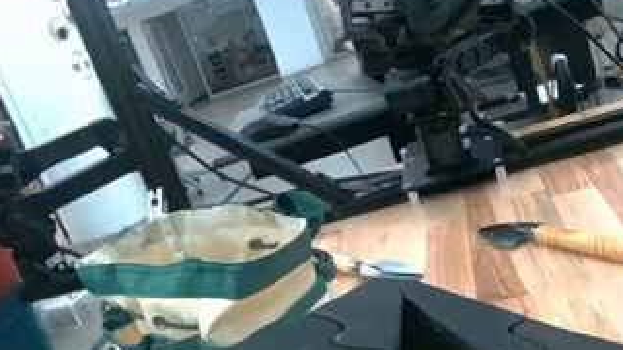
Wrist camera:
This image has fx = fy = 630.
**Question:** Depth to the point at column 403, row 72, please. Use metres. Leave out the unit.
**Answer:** 0.740

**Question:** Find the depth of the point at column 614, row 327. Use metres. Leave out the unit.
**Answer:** 0.403

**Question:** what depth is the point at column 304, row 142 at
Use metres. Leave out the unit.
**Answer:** 1.113

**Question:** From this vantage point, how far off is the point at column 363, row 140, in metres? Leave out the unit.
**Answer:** 1.127

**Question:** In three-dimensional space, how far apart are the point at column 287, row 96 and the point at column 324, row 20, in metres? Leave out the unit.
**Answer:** 3.862

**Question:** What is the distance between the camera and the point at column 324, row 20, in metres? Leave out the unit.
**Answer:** 5.025

